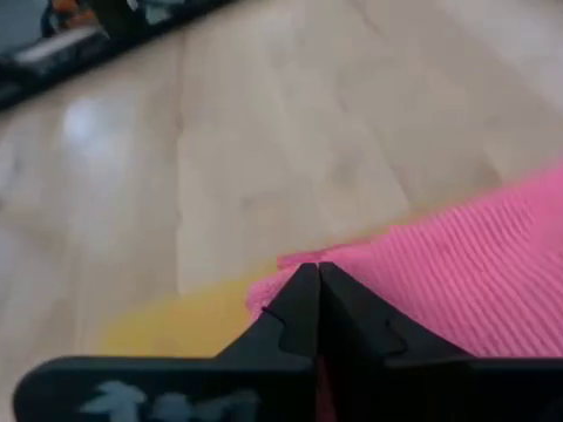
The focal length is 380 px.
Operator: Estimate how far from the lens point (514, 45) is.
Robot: 0.251 metres.
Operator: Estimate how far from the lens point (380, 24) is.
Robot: 0.317 metres.
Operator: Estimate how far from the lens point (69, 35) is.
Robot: 0.495 metres.
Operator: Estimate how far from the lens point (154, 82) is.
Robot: 0.392 metres.
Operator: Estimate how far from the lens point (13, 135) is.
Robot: 0.437 metres.
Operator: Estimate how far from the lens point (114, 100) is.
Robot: 0.399 metres.
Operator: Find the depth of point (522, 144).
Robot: 0.204 metres.
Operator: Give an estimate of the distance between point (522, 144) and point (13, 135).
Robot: 0.502 metres.
